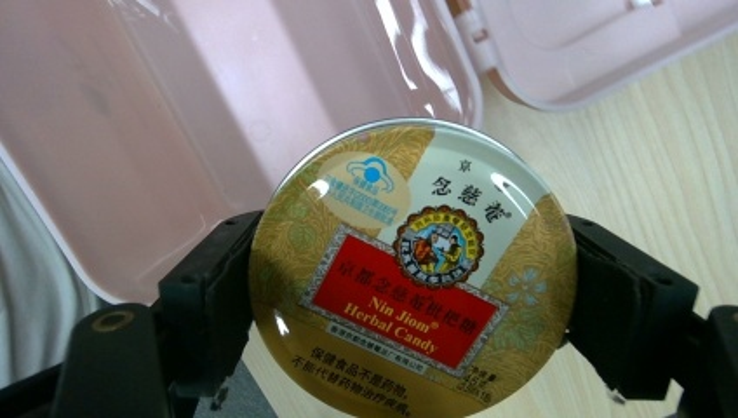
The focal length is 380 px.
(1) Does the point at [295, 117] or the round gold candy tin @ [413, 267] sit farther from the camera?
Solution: point at [295, 117]
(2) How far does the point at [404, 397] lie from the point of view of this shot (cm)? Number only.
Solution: 7.6
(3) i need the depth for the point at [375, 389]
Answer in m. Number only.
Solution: 0.076
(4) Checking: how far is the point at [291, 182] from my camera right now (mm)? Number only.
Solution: 67
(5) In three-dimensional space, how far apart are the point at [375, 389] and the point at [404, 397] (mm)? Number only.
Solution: 6
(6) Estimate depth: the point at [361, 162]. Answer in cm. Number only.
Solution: 6.5
